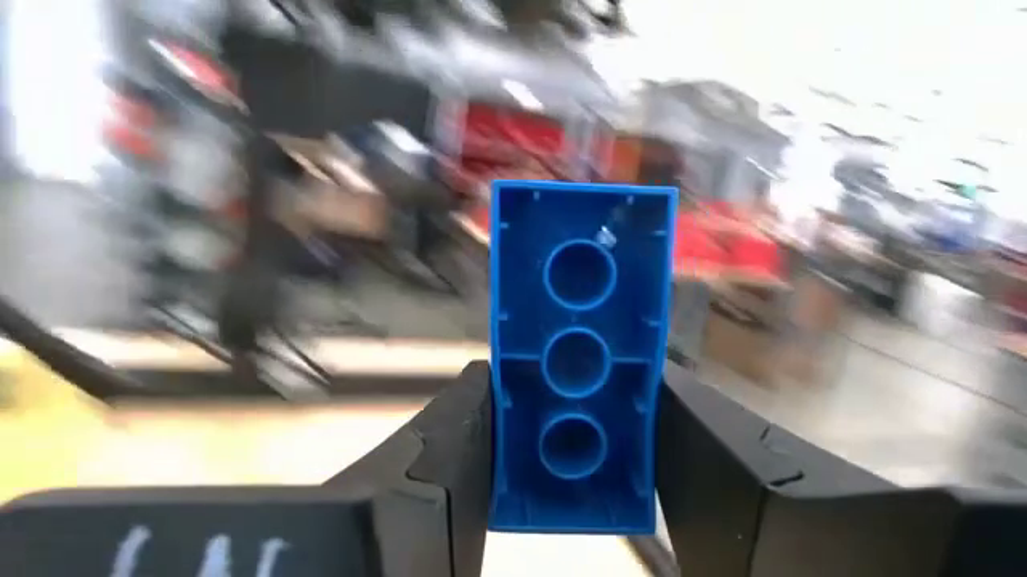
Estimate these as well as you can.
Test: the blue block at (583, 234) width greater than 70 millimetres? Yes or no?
No
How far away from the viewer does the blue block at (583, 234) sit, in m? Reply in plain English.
The estimated depth of the blue block at (583, 234) from the camera is 0.091 metres.
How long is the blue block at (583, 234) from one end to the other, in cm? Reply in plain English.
Taking its longest dimension, the blue block at (583, 234) measures about 6.2 centimetres.
